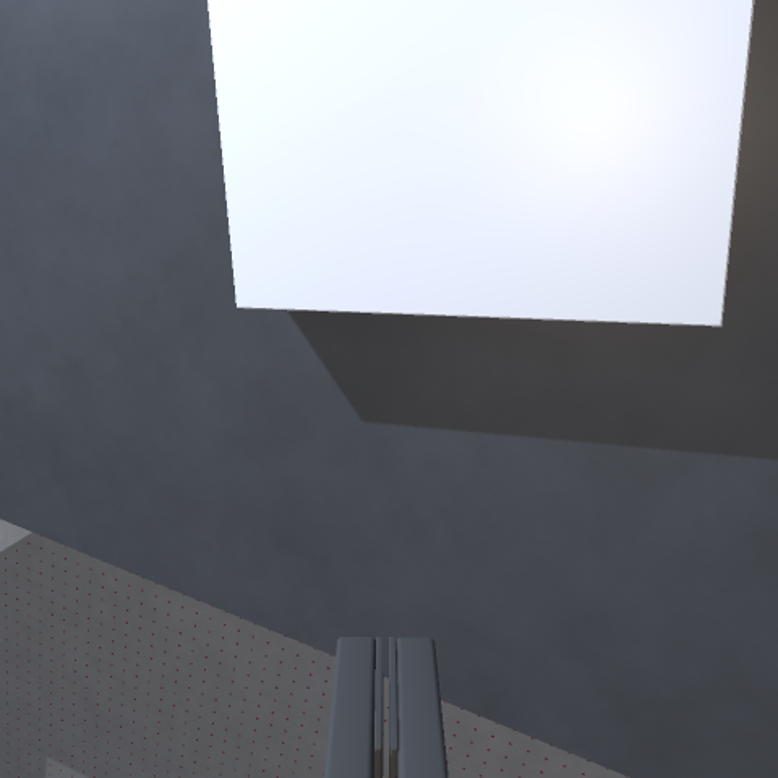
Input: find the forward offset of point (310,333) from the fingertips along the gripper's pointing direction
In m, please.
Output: about 0.347 metres
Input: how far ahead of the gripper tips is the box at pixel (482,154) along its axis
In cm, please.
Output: about 26.3 centimetres
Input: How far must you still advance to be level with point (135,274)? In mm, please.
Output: about 389 millimetres
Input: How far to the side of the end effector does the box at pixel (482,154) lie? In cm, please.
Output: right 4.4 centimetres
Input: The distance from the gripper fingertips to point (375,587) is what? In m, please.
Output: about 0.386 metres
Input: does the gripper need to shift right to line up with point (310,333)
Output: no
